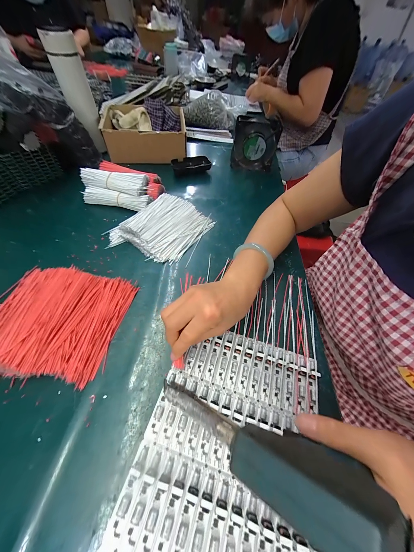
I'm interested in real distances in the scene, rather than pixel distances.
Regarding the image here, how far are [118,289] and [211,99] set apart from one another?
0.713 m

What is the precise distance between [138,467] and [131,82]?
142.6cm

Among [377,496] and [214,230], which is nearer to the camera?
[377,496]

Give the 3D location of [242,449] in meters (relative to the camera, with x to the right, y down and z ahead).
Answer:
(0.023, 0.113, 0.127)

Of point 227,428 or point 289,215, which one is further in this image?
point 289,215

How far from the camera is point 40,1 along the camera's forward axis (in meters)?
1.412

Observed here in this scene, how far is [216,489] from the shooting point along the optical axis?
0.195 m

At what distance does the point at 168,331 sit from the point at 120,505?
16.1 centimetres

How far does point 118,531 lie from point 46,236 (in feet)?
1.438

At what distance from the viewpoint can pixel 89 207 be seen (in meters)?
0.445

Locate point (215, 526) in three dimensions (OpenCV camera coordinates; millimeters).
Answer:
(8, 235, 184)

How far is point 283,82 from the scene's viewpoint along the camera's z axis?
813 mm

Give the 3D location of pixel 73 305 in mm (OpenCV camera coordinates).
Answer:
(-193, 42, 277)

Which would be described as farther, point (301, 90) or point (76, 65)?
point (301, 90)

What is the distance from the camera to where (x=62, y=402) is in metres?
0.230

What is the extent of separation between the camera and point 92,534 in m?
0.174

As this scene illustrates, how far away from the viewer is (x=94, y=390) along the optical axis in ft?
0.785

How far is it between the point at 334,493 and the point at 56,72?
822mm

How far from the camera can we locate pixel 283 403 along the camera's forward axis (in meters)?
0.244

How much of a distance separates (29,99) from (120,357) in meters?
0.527

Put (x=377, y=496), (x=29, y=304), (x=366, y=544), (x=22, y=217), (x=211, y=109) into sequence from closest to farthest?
(x=366, y=544)
(x=377, y=496)
(x=29, y=304)
(x=22, y=217)
(x=211, y=109)

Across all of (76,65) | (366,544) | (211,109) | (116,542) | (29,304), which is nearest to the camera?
(366,544)

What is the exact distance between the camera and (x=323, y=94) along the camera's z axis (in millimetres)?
716
